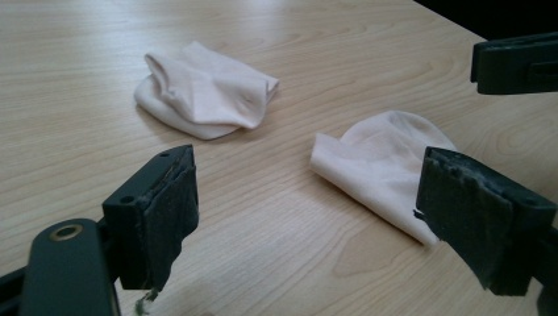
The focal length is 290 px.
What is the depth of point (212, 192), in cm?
16.0
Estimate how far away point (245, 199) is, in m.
0.162
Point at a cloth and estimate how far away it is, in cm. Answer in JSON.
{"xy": [204, 92], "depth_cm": 19.7}
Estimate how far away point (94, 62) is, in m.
0.216
